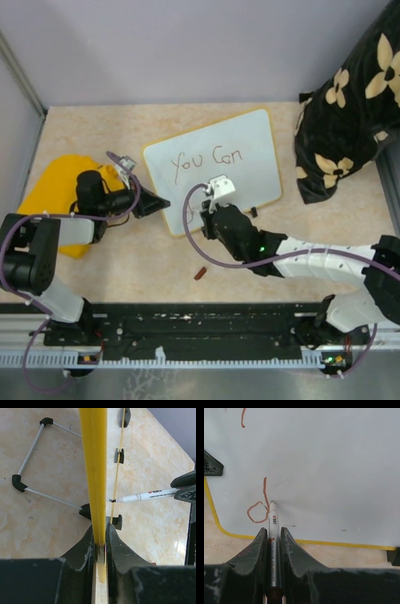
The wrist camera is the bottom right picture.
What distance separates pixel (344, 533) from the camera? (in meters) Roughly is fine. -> Pixel (344, 533) sits about 0.24 m away.
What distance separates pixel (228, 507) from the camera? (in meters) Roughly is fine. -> Pixel (228, 507) sits about 0.22 m away.
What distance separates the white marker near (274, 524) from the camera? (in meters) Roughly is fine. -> The white marker near (274, 524) sits about 0.16 m away.
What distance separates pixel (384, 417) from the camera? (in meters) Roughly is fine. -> Pixel (384, 417) sits about 0.16 m away.
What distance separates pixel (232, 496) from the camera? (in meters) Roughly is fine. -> Pixel (232, 496) sits about 0.21 m away.
